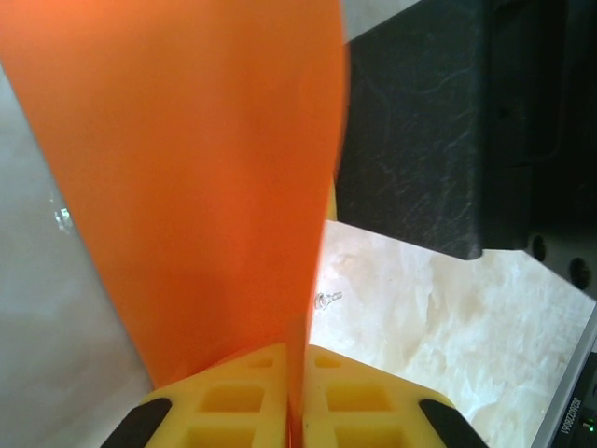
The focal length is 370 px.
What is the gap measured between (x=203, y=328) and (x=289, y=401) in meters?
0.042

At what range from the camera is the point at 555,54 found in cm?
6.9

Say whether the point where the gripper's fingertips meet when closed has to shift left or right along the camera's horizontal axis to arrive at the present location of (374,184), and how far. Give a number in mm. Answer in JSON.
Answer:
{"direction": "right", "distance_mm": 18}

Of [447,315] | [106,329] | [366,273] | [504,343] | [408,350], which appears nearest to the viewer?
[106,329]

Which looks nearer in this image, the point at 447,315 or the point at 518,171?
the point at 518,171

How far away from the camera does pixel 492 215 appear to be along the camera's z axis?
0.080 meters

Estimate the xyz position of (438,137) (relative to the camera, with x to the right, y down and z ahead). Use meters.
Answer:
(0.030, -0.018, 0.075)

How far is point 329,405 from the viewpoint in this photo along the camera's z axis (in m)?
0.067

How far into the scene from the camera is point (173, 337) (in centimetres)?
9.8

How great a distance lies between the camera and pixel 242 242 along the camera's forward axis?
10.7cm

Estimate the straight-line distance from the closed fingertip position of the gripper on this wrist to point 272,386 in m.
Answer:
0.025

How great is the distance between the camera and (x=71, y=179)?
8.4 centimetres

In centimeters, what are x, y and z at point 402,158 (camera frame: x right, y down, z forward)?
(2.4, -1.5, 7.9)

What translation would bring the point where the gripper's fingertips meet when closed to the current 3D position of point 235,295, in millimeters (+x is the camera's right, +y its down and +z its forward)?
(-17, -14, 13)

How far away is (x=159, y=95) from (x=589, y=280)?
10.4 centimetres

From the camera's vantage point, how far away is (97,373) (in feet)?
0.290

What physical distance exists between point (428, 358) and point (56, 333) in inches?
6.44

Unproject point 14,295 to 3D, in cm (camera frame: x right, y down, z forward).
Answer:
(-6.0, 1.5, 7.8)

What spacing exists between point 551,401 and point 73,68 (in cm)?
39.8

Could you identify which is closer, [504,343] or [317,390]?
[317,390]

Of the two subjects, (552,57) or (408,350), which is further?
(408,350)

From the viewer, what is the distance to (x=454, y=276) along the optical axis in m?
0.199

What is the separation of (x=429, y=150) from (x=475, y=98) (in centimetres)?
1.3

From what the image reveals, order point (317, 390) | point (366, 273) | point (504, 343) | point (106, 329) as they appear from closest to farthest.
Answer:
point (317, 390) → point (106, 329) → point (366, 273) → point (504, 343)

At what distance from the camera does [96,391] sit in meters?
0.088

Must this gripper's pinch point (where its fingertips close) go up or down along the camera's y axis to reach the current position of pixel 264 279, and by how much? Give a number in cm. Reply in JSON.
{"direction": "up", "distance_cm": 1.8}

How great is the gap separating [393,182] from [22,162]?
0.081 m
